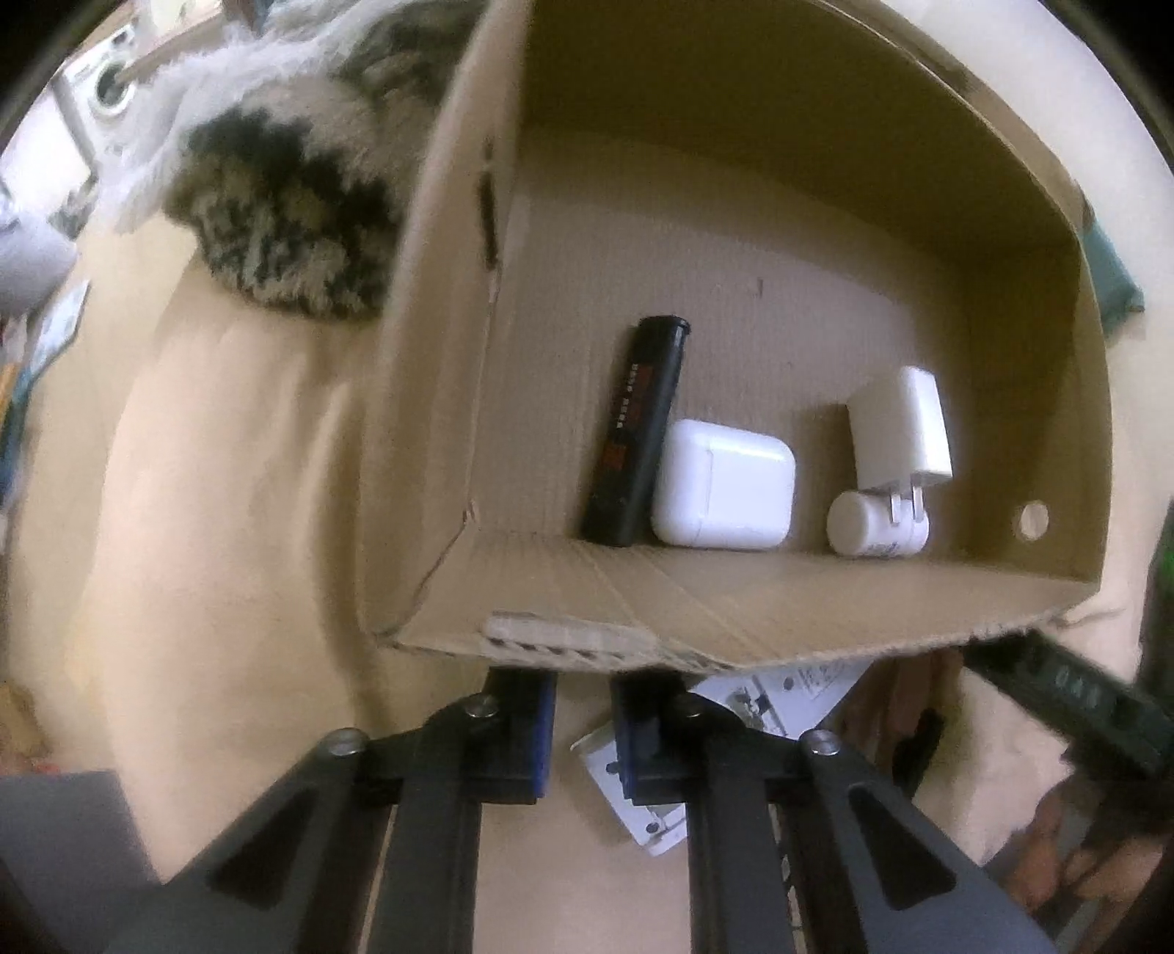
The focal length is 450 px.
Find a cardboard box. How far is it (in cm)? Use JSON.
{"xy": [734, 609], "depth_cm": 8.7}
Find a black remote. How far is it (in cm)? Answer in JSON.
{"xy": [636, 434], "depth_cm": 14.6}
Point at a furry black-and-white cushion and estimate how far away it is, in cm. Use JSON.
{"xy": [287, 213], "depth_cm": 12.6}
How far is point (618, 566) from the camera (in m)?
0.116
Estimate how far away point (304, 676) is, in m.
0.118
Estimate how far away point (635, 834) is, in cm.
11.1
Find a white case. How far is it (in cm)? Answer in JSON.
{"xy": [723, 483], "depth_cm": 14.4}
